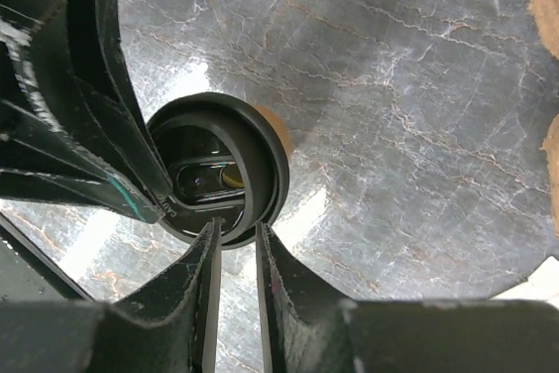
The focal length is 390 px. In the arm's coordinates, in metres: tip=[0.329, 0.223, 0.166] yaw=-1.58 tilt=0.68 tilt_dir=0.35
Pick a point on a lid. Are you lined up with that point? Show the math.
Lid: at (220, 172)
Spot straight below the gripper: (265, 196)
Error right in the image: about -0.024 m
Error up in the image: about 0.011 m
Image right, in the arm's axes = (cos(yaw), sin(yaw)) = (cos(-1.58), sin(-1.58)) = (-0.009, -1.000)
Image up, in the arm's axes = (-sin(yaw), cos(yaw)) = (1.000, -0.009)
Move = error right * image right + error up * image up = -0.024 * (-0.009, -1.000) + 0.011 * (1.000, -0.009) = (0.011, 0.024) m
Target = tip + move = (0.329, 0.223) + (0.011, 0.024) = (0.340, 0.247) m
Length of the move = sqrt(0.011^2 + 0.024^2) = 0.026 m
Lined up (within 0.02 m)? 0.026 >= 0.02, so no
